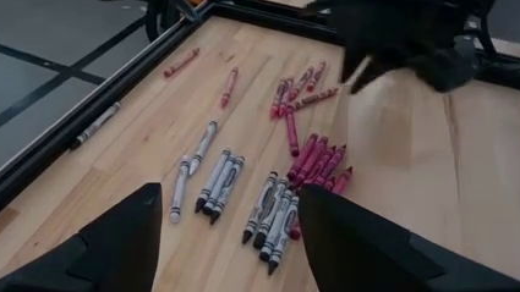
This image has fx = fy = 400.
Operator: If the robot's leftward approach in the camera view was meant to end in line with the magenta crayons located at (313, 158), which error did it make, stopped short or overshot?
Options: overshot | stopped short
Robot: overshot
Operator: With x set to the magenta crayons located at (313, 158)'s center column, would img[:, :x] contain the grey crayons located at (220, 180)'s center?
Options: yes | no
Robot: yes
